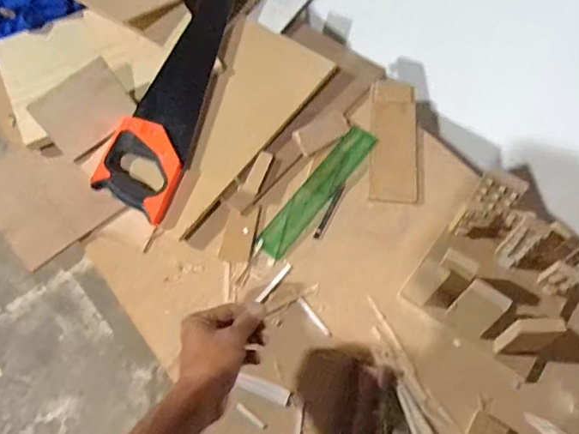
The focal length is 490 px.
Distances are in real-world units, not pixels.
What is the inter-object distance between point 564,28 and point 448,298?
65.7 cm

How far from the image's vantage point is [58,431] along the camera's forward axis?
1304mm

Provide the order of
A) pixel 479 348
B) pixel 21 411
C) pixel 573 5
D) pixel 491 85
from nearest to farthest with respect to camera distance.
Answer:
pixel 479 348 < pixel 573 5 < pixel 491 85 < pixel 21 411

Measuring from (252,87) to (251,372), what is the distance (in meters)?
0.441

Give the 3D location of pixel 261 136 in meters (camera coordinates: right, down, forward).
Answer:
(-0.045, -0.126, 0.779)

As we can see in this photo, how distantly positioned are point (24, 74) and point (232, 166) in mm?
340

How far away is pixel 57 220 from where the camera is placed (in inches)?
27.32

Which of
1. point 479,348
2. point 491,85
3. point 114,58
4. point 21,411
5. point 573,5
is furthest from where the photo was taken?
point 21,411

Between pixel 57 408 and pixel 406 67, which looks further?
pixel 57 408

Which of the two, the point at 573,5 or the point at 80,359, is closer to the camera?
the point at 573,5

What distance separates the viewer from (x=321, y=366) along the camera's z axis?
2.043 ft

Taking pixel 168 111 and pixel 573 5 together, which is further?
pixel 573 5

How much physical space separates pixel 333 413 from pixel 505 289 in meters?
0.283

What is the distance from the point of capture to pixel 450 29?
1.097m

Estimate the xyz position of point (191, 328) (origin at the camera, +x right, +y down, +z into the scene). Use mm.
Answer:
(-99, 113, 499)

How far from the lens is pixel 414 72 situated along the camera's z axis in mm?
1161

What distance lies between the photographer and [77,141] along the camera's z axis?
0.709 metres

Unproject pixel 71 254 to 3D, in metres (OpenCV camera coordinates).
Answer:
(-0.653, 0.112, 1.462)

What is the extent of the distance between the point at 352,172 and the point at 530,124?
1.638ft

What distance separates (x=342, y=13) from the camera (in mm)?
1226

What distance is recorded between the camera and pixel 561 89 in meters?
0.994

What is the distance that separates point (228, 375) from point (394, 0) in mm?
992

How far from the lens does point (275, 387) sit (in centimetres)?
61.3
